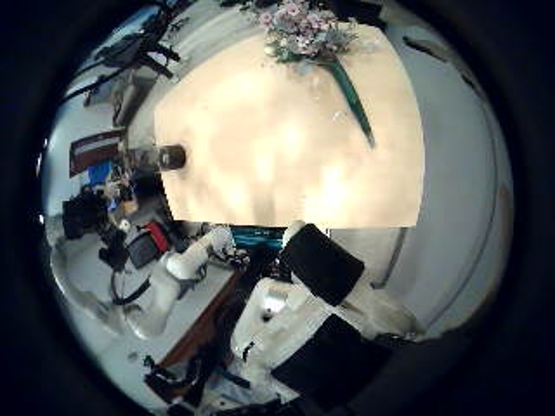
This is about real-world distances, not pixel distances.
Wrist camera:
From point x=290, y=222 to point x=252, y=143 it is 11.8 inches.
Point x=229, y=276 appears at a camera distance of 68.7 inches.
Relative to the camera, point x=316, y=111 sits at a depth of 12.1 inches.
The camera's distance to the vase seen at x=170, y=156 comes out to 17.6 inches.
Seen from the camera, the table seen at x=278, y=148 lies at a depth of 15.0 inches.
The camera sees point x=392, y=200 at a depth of 12.2 inches.
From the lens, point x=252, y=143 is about 15.9 inches away.
